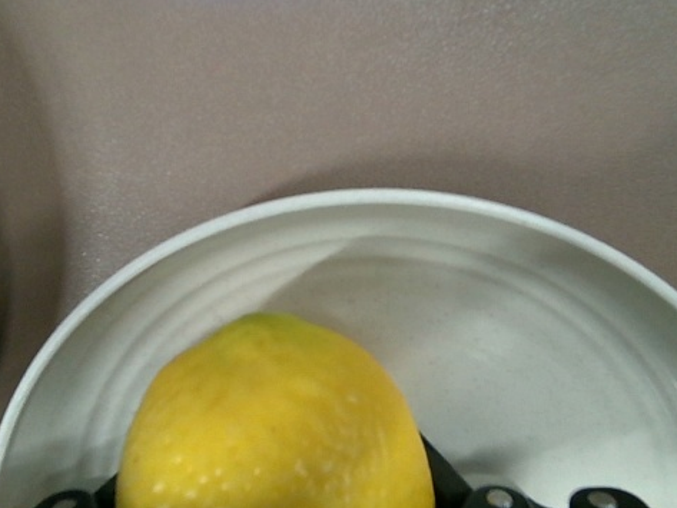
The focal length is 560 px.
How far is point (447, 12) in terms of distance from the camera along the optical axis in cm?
12.6

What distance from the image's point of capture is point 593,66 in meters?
0.127

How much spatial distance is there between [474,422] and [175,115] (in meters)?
0.108

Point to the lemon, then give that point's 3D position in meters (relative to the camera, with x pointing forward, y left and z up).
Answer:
[275, 451], at (0.098, 0.011, -0.034)

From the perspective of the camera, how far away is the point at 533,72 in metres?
0.128

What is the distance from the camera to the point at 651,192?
5.21 inches

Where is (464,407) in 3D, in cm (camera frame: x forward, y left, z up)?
(14.3, -3.2, -3.9)

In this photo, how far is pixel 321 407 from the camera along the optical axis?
10.4cm

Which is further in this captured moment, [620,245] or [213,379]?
[620,245]

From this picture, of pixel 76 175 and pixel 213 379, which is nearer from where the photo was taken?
pixel 213 379

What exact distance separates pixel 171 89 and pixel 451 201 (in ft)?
0.241

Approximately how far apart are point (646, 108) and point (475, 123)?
0.039 m

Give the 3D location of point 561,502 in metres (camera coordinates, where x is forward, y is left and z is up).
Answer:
(0.106, -0.042, -0.047)

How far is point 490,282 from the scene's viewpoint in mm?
134

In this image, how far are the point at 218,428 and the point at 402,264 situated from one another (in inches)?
2.28

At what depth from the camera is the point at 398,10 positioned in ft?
0.416

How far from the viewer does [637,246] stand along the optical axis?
0.444 ft
